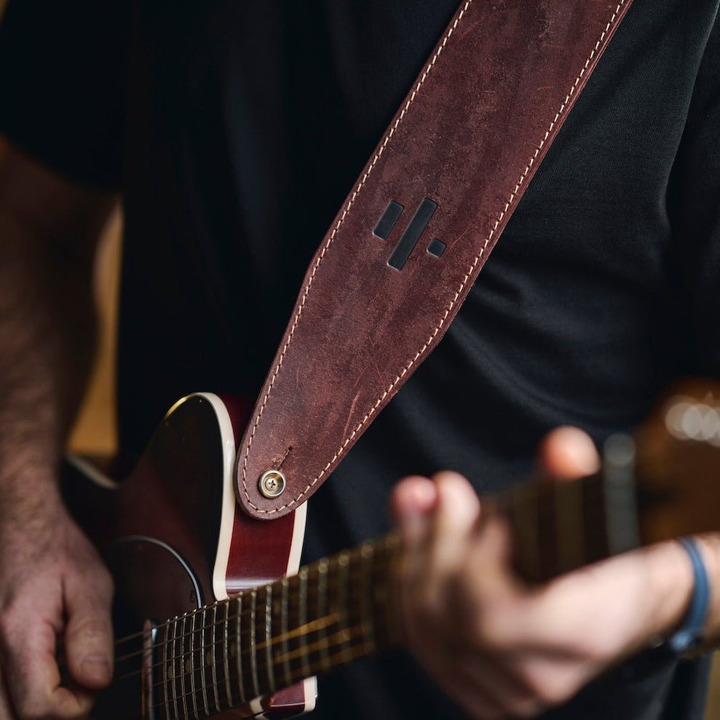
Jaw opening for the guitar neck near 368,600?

5.5 centimeters

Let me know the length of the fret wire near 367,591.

5.5 centimeters

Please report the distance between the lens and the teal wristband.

57.3 centimeters

